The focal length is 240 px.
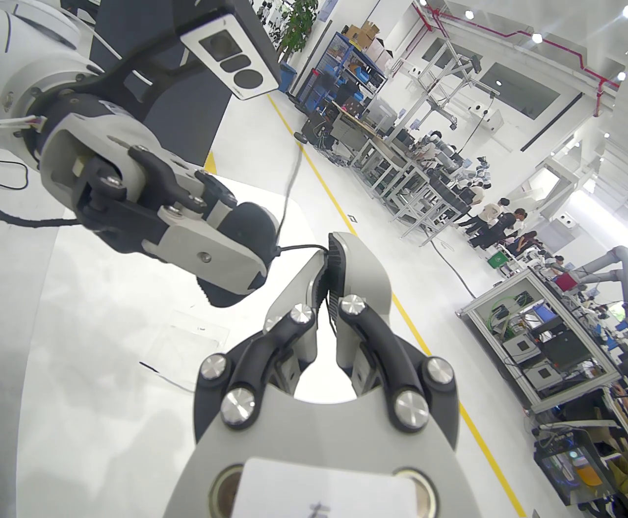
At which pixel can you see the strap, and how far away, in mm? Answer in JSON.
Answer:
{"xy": [292, 182], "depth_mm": 2720}

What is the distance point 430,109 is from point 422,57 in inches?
74.69

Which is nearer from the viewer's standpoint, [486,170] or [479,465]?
[479,465]

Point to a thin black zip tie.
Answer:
[306, 246]

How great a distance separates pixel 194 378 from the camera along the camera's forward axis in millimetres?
333

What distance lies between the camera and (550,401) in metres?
2.08

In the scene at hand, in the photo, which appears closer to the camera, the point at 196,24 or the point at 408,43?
the point at 196,24

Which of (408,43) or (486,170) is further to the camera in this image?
(408,43)

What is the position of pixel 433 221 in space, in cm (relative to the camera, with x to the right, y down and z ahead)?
(193.6, -39.4, 382.6)

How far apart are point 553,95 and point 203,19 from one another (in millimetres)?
7322

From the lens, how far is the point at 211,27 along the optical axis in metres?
0.11

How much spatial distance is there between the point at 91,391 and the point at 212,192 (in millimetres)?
320

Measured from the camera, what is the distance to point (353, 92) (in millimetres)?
4413

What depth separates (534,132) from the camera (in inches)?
188.40

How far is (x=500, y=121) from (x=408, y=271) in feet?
15.86

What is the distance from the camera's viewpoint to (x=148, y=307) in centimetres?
36.0

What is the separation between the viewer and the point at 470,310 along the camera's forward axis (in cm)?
278.5

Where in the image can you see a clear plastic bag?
(196,338)

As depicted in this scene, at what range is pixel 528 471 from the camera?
5.413 feet

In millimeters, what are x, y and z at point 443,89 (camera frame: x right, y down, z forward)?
(2636, -3247, 4700)
